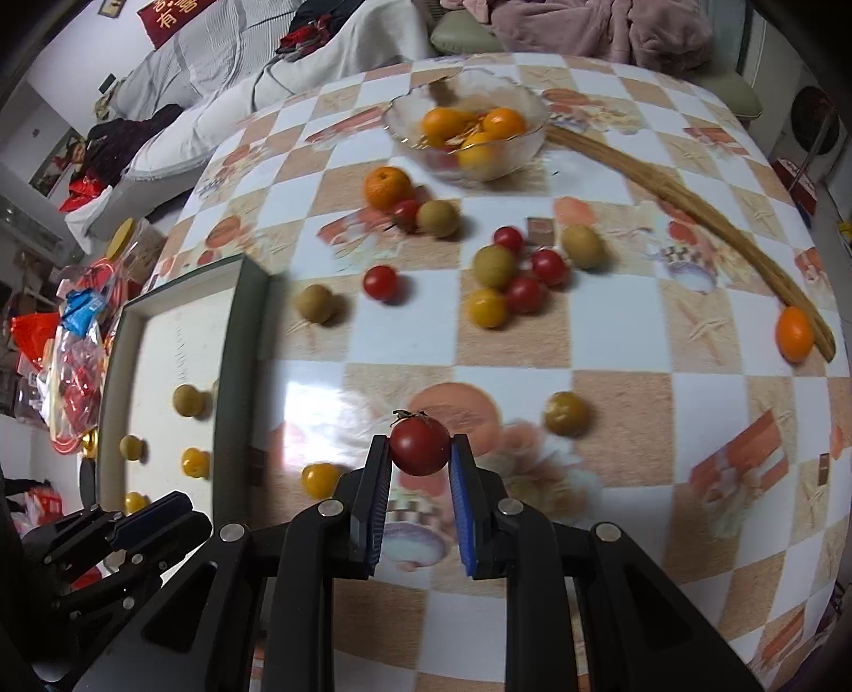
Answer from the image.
(1) Does the red cherry tomato have a width larger than 60 mm? Write 1 for yes and 0 for no.
Solution: 0
(2) What's the distance to the red cherry tomato from the camera position, in millimetres? A rough figure will do. Answer in a sentence.
Solution: Seen from the camera, the red cherry tomato lies at a depth of 111 mm.
(3) Next, the distance between the table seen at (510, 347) and the red cherry tomato seen at (420, 444). In millimetres, please. A rough figure will do. Answer in a sentence.
Solution: Measured point to point, the table and the red cherry tomato are 90 mm apart.
(4) What's the depth to the table, in millimetres? A rough figure will do. Answer in a sentence.
Solution: The camera sees the table at a depth of 176 mm.
